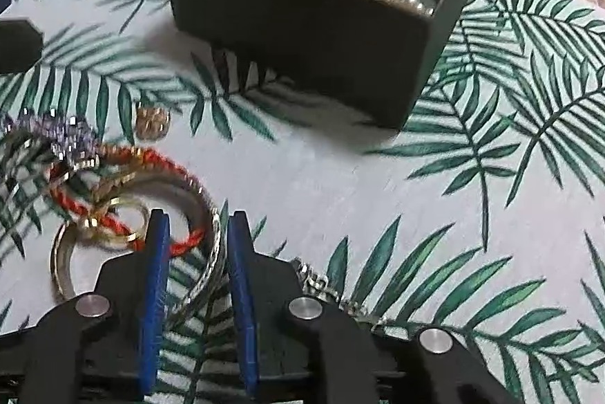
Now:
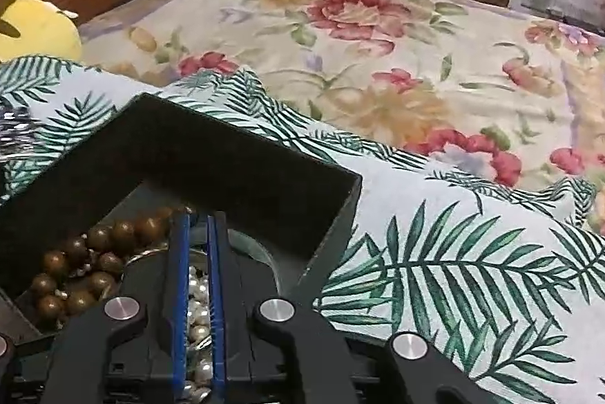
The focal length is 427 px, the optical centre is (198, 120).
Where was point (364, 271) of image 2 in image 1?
[484, 10]
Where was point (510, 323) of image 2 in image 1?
[601, 65]
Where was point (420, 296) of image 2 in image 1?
[531, 32]
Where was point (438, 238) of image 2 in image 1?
[532, 1]
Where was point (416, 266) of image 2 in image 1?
[522, 15]
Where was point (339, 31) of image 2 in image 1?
out of view
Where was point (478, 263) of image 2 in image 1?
[566, 23]
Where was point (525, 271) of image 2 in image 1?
[602, 37]
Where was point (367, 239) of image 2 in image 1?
out of view
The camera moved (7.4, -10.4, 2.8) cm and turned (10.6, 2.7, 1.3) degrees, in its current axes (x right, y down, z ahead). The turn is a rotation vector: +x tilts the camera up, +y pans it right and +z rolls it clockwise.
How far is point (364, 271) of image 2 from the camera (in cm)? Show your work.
In image 1: (484, 10)
Lens distortion: too large to triangulate
Estimated depth ≈ 19.1 cm
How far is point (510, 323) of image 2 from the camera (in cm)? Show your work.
In image 1: (601, 65)
Lens distortion: too large to triangulate
Estimated depth ≈ 14.6 cm
